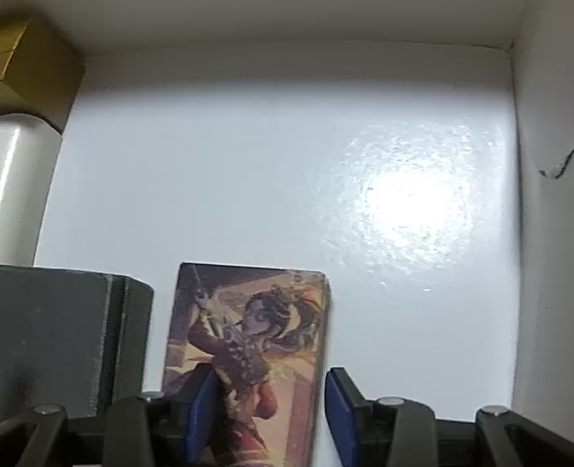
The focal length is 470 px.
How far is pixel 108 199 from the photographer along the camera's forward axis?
230 millimetres

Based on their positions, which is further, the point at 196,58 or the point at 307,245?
the point at 196,58

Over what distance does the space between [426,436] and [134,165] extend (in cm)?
19.7

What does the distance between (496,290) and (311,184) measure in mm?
92

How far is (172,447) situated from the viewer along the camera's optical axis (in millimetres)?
93

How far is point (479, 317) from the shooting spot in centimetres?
18.1

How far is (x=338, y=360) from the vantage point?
187 millimetres

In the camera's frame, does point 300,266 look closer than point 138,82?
Yes

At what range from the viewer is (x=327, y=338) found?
0.625ft

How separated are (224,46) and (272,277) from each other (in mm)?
145

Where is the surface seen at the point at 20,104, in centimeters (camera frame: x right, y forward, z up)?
(-14.5, 22.7, 7.3)

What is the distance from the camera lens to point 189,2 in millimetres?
216

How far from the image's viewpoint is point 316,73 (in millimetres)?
227

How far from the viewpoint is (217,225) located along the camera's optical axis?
0.700 feet

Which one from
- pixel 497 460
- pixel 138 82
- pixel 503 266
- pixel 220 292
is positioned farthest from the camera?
pixel 138 82

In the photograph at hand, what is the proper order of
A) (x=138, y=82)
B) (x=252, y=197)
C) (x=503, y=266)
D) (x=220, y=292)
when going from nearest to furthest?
(x=220, y=292) → (x=503, y=266) → (x=252, y=197) → (x=138, y=82)

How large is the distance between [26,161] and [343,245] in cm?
17.6

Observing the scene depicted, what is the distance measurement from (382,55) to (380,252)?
100 millimetres

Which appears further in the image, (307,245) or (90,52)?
(90,52)

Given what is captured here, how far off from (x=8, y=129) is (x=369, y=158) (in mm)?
192

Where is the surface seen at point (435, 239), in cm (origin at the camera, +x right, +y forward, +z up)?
(6.2, 19.4, -0.2)

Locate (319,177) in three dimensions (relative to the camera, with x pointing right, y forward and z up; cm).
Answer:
(1.4, 21.2, 2.5)

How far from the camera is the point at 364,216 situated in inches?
8.00
